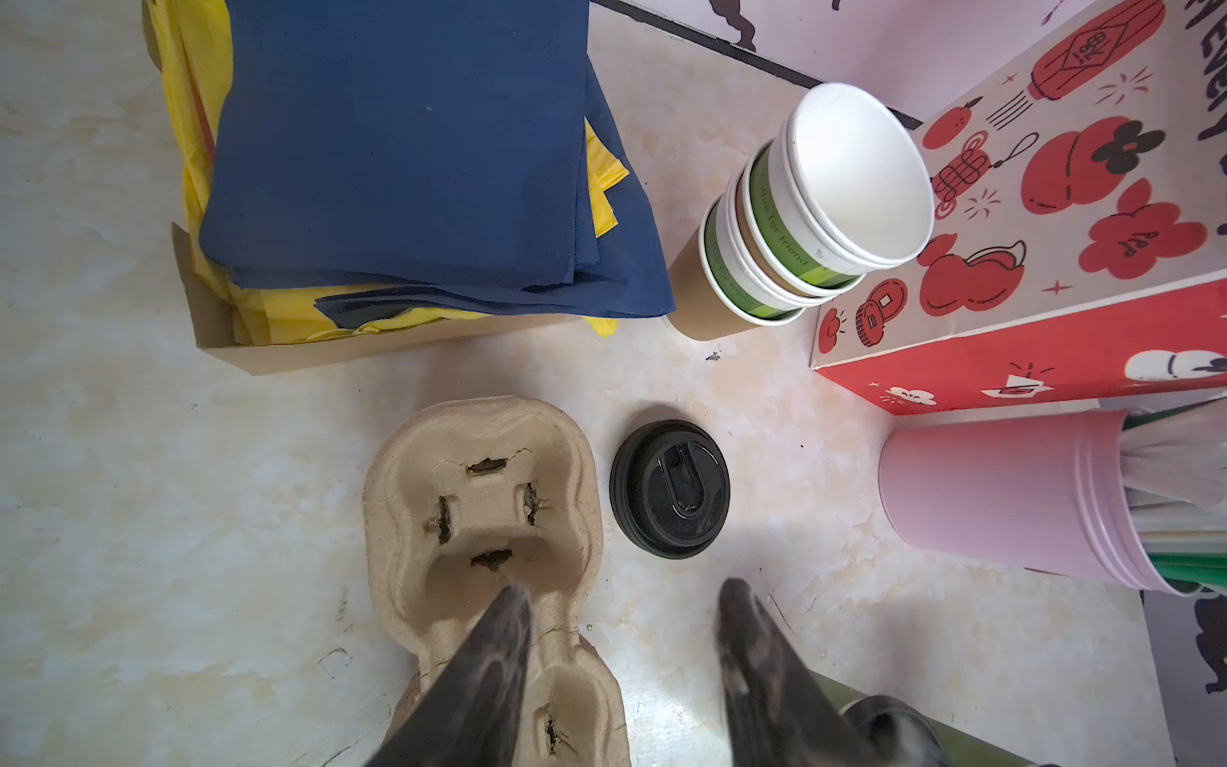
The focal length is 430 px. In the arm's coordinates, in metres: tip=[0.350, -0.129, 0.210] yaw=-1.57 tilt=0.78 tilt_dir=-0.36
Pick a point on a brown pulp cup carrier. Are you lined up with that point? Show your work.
Brown pulp cup carrier: pixel (479, 496)
Where the gripper would land if lowered straight down: (520, 533)
Offset right in the picture ≈ -0.023 m
Offset up in the picture ≈ 0.019 m
Picture right, in the arm's axes = (cos(yaw), sin(yaw)) = (cos(-1.57), sin(-1.57)) = (0.001, -1.000)
Picture up, in the arm's axes = (-sin(yaw), cos(yaw)) = (1.000, 0.001)
Move = offset right × picture right + offset up × picture up = -0.023 × (0.001, -1.000) + 0.019 × (1.000, 0.001) = (0.019, 0.023) m
New position = tip + move = (0.350, -0.129) + (0.019, 0.023) = (0.369, -0.106) m
Distance to move = √(0.019² + 0.023²) = 0.030 m
Lined up (within 0.02 m)? 0.030 ≥ 0.02, so no
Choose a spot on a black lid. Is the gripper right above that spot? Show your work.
Black lid: pixel (671, 470)
Where the gripper would land if lowered straight down: (520, 533)
Offset right in the picture ≈ 0.102 m
Offset up in the picture ≈ 0.034 m
Picture right, in the arm's axes = (cos(yaw), sin(yaw)) = (cos(-1.57), sin(-1.57)) = (0.001, -1.000)
Picture up, in the arm's axes = (-sin(yaw), cos(yaw)) = (1.000, 0.001)
Move = offset right × picture right + offset up × picture up = 0.102 × (0.001, -1.000) + 0.034 × (1.000, 0.001) = (0.034, -0.102) m
New position = tip + move = (0.350, -0.129) + (0.034, -0.102) = (0.384, -0.231) m
Distance to move = √(0.034² + (-0.102)²) = 0.108 m
Lined up (within 0.02 m)? 0.108 ≥ 0.02, so no
